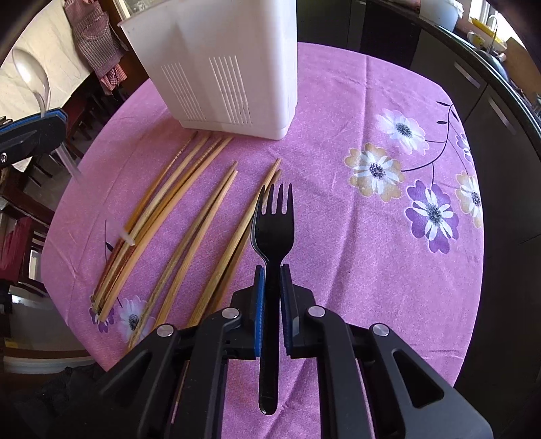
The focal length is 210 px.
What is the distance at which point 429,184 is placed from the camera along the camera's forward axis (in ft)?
0.540

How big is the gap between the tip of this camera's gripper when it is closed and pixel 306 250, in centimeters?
4.2

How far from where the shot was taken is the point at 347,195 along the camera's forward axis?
0.557ft

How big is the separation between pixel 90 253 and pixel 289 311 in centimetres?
23.9

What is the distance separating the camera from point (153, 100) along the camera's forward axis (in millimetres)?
265

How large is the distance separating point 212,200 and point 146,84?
0.347m

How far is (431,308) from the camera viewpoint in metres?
0.126

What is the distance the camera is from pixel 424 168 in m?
0.171

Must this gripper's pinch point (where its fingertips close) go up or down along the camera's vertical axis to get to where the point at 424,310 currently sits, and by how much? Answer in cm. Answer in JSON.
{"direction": "down", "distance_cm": 3.7}

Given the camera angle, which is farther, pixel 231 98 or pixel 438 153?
pixel 438 153

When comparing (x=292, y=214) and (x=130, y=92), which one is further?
(x=130, y=92)

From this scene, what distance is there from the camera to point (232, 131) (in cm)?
20.0

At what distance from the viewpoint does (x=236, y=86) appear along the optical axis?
5.52 inches

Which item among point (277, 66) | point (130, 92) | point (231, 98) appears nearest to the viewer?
point (277, 66)

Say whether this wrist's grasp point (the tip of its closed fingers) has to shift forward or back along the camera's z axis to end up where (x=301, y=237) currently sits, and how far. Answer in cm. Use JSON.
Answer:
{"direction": "forward", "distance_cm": 3.2}

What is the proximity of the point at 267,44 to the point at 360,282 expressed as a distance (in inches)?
7.08

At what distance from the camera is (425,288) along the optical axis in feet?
0.437

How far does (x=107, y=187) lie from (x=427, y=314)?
373mm

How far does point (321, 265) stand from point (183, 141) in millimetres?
197

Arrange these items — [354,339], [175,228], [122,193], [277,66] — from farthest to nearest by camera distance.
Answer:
[122,193]
[175,228]
[277,66]
[354,339]

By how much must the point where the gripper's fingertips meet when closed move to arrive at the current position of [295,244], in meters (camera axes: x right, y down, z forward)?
(0.020, -0.020, 0.031)

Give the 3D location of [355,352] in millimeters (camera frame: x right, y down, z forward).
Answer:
(34, 50, 64)

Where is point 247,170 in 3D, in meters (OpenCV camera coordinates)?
(-0.019, -0.048, 0.188)

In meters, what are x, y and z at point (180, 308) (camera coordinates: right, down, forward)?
(-0.073, 0.070, 0.150)

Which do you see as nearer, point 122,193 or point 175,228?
point 175,228

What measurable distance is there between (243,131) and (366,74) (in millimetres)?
230

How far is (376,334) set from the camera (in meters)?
0.062
